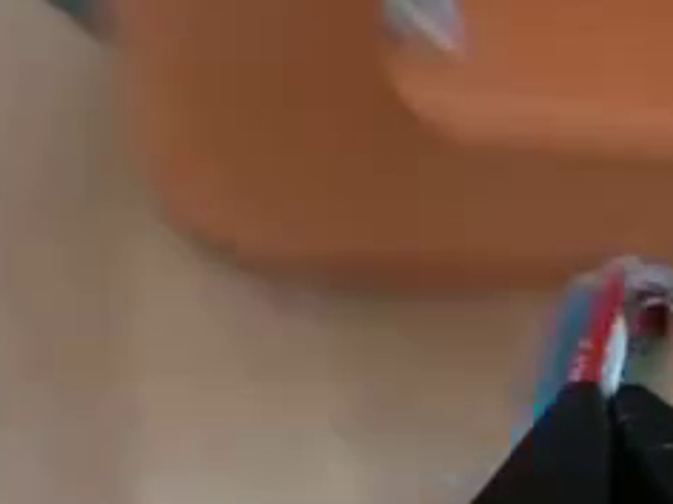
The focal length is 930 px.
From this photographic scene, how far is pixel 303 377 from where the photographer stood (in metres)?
0.215

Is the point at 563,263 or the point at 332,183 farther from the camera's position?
the point at 563,263

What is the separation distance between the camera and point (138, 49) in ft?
0.598

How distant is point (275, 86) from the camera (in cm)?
16.3

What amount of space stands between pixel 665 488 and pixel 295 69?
0.103m

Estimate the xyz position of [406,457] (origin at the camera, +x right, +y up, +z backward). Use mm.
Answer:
(16, -47, -209)

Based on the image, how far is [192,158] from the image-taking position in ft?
0.653

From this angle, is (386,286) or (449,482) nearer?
(449,482)

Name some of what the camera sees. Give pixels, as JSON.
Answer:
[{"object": "thin red-and-blue bar", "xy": [597, 326]}]

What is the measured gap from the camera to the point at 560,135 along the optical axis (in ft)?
0.566

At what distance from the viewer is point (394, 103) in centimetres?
16.0

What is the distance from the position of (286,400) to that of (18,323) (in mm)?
58

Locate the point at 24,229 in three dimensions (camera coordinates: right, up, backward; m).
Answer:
(-0.068, 0.005, -0.223)

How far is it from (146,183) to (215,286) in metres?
0.032

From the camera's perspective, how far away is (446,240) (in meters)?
0.218

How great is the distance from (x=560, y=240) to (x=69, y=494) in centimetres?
12.0

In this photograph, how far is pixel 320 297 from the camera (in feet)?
0.748
